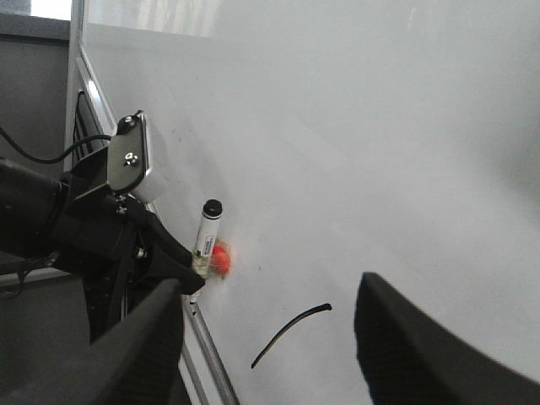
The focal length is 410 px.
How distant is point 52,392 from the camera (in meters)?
0.063

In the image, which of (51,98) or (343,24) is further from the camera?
(51,98)

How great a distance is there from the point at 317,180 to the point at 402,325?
17.6cm

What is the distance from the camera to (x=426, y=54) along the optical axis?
189 mm

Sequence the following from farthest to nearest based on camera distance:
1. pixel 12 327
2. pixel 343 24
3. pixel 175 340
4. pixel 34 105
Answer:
pixel 12 327, pixel 34 105, pixel 343 24, pixel 175 340

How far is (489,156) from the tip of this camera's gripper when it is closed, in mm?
112

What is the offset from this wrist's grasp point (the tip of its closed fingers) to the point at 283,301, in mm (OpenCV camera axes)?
(7, 46, 180)

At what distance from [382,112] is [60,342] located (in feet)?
4.271

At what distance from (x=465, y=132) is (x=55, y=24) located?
2.776ft

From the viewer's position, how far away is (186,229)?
0.434m

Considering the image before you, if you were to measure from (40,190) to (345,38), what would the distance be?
0.692 ft

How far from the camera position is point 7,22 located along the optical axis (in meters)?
0.754

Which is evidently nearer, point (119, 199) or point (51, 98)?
point (119, 199)

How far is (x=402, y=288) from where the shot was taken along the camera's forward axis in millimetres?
210

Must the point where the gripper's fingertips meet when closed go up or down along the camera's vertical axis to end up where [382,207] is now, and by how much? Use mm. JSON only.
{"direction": "up", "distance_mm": 25}

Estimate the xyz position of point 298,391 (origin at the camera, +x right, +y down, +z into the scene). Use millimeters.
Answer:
(17, 138, 292)

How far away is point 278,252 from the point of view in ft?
0.979

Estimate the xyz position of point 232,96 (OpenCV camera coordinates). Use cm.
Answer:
(-3.3, -7.8, 33.3)

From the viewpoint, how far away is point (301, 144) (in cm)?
26.6

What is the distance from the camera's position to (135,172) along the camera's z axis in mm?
253

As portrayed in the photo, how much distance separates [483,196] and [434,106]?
4.5cm

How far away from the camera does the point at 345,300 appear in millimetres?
245

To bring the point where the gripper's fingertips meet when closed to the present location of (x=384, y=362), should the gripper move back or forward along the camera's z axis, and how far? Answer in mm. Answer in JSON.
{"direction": "back", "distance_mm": 25}

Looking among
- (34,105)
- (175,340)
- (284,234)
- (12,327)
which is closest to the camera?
(175,340)

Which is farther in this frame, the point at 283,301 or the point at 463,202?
the point at 283,301

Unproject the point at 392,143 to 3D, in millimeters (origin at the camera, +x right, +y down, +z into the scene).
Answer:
(60, -25, 207)

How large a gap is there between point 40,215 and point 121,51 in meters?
0.375
